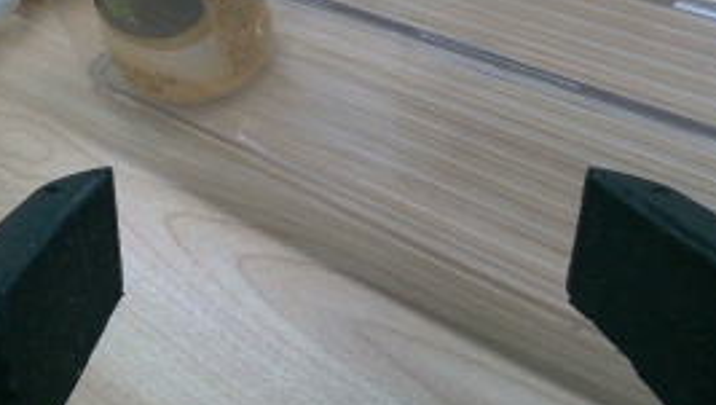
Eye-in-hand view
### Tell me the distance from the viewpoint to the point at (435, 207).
About 7.2 inches

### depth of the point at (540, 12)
About 9.2 inches

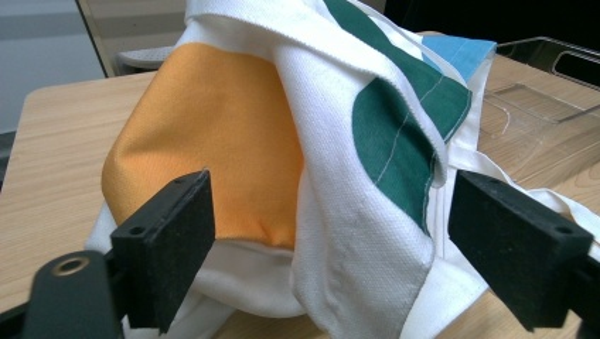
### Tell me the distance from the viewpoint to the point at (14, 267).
About 8.6 inches

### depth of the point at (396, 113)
About 4.8 inches

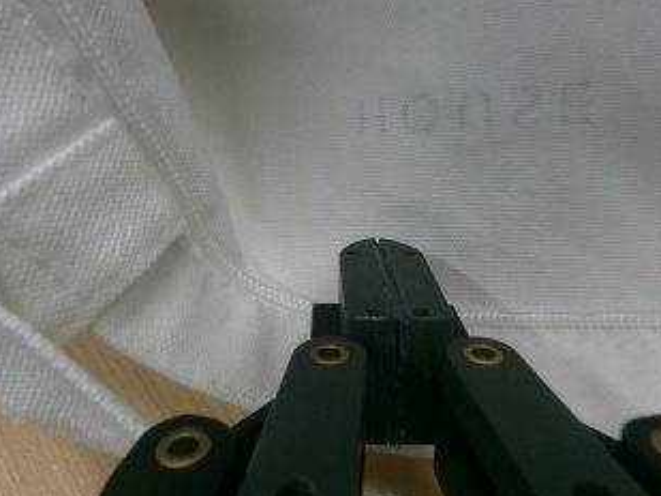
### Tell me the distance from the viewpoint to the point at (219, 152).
About 5.4 inches

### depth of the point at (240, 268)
About 4.5 inches

